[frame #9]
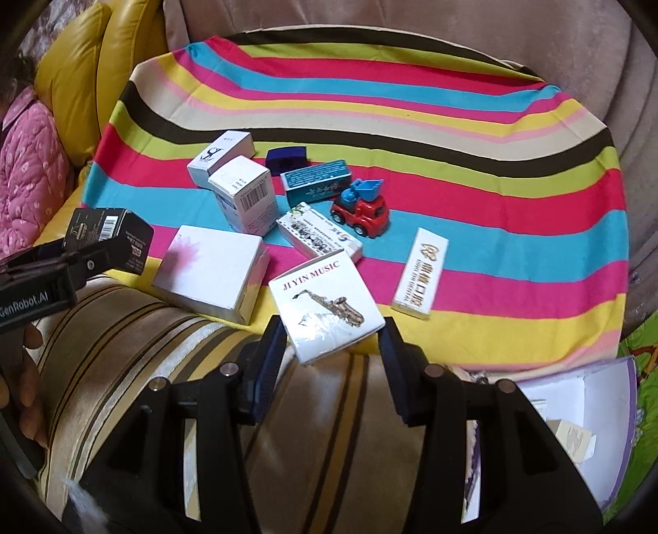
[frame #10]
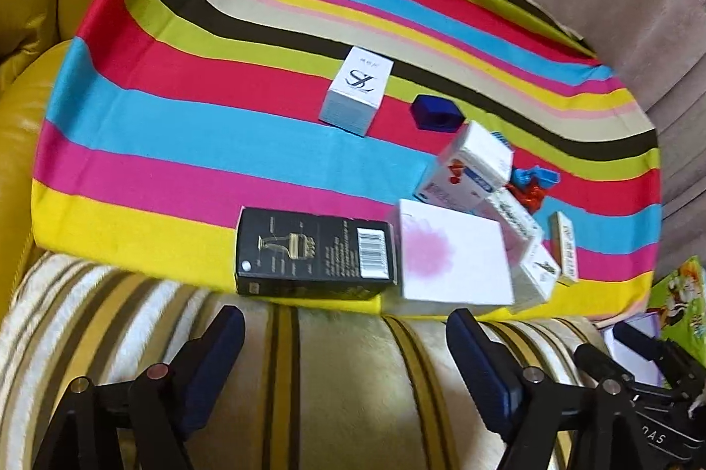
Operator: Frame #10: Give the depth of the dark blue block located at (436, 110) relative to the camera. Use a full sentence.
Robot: The camera is separated from the dark blue block located at (436, 110) by 262 mm.
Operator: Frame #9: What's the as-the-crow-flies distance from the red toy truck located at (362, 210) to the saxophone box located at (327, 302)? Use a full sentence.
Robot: The distance separating the red toy truck located at (362, 210) and the saxophone box located at (327, 302) is roughly 132 mm.
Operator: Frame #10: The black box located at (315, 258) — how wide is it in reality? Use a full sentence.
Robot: The real width of the black box located at (315, 258) is roughly 44 mm.
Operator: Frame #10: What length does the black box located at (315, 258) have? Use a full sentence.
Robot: The true length of the black box located at (315, 258), not its pixel size, is 82 mm.
